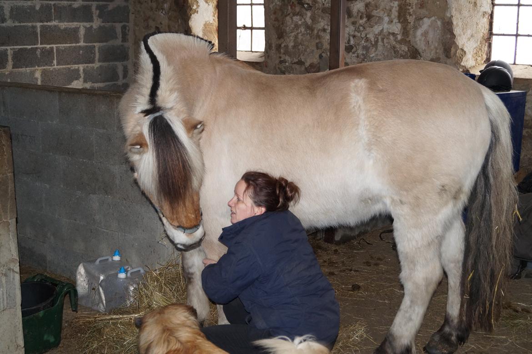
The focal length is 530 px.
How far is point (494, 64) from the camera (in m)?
4.98
